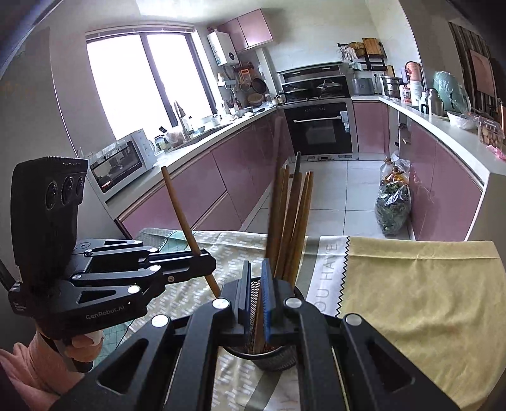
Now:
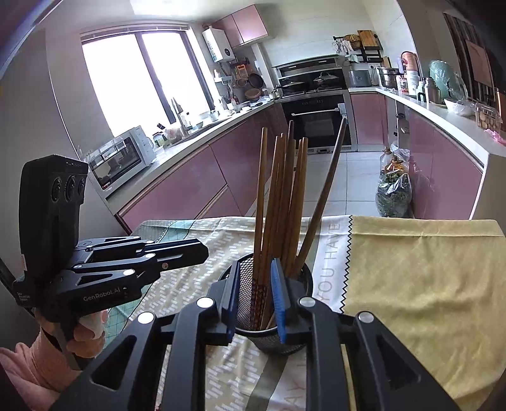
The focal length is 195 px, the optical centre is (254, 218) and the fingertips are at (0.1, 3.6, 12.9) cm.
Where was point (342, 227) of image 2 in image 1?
[340, 248]
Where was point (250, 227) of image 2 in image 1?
[249, 243]
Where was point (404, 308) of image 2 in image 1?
[395, 330]
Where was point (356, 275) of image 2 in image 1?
[350, 296]
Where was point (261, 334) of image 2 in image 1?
[257, 357]
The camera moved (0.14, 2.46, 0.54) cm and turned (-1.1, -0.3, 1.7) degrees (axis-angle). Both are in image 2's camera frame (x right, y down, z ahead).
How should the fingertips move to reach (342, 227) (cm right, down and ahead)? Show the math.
Match in image 1: (340, 248)
Lens distortion: too large to triangulate
Depth by eye ≈ 29.7 cm
Right of the camera ≈ 14.5 cm
Down from the camera ≈ 1.4 cm
Offset = (right, down, depth) − fingertips = (14.5, 1.4, 29.7) − (0.1, 3.6, 12.9) = (14.4, -2.2, 16.8) cm
Is that point where the fingertips would close? no
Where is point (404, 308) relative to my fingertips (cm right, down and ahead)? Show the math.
Match in image 1: (395, 330)
Lens distortion: too large to triangulate
Depth by eye ≈ 16.4 cm
Right of the camera ≈ 18.2 cm
Down from the camera ≈ 10.8 cm
Offset = (right, down, depth) − fingertips = (18.2, 10.8, 16.4) − (0.1, 3.6, 12.9) = (18.1, 7.2, 3.5) cm
Is that point where the fingertips would close? no
